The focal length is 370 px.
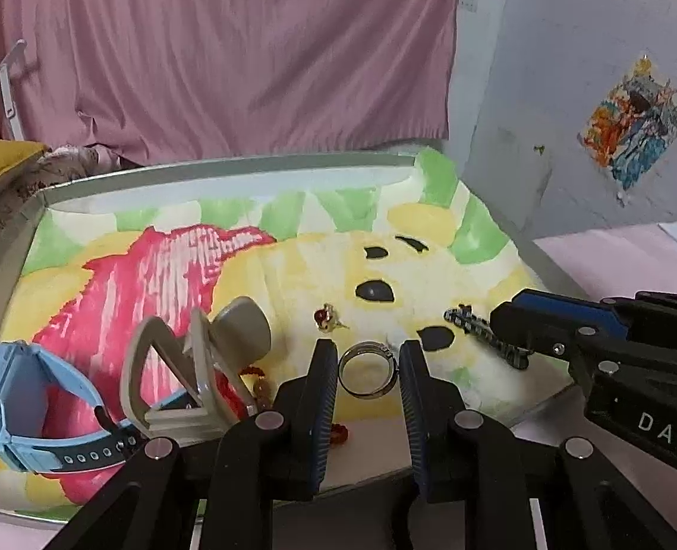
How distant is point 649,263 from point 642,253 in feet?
0.055

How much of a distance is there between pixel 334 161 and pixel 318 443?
267mm

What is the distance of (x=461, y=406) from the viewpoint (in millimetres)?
85

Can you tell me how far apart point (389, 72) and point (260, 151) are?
1.693ft

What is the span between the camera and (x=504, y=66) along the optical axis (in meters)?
1.119

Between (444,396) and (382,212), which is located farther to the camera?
(382,212)

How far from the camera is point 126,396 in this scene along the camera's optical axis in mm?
87

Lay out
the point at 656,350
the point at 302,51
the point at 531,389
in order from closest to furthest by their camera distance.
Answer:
the point at 656,350, the point at 531,389, the point at 302,51

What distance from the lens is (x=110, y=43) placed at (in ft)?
2.601

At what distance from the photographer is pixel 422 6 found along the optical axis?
0.946 metres

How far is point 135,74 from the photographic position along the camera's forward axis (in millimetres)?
894

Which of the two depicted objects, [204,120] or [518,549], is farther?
[204,120]

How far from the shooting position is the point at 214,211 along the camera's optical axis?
0.268 metres

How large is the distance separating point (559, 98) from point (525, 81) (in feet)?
0.605

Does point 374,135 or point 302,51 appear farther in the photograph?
point 374,135

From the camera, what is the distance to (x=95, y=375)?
0.148 m

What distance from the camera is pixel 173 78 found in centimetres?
94.8

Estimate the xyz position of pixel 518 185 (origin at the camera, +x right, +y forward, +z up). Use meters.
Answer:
(0.661, 1.210, 0.329)

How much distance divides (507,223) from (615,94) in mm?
934

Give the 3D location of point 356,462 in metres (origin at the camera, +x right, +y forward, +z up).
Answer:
(0.006, 0.130, -0.074)

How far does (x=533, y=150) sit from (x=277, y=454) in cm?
132.1

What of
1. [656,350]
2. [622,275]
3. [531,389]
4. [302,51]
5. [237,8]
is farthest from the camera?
[302,51]

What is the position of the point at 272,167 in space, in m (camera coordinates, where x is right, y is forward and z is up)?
(-0.056, 0.292, 0.088)
